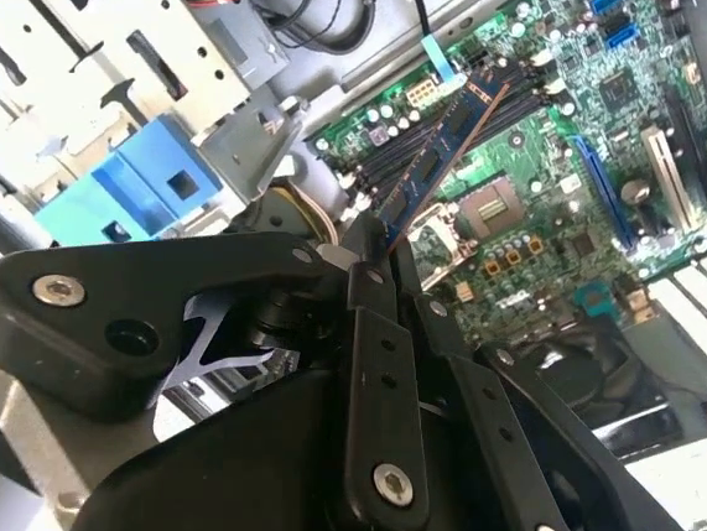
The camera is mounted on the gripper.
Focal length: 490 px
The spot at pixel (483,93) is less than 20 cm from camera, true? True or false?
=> true
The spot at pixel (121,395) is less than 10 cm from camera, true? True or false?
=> true
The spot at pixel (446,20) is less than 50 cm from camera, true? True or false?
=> true
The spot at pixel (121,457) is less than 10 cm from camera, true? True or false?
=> true
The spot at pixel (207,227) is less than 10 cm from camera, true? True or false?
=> false
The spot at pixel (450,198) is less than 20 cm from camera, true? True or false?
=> false
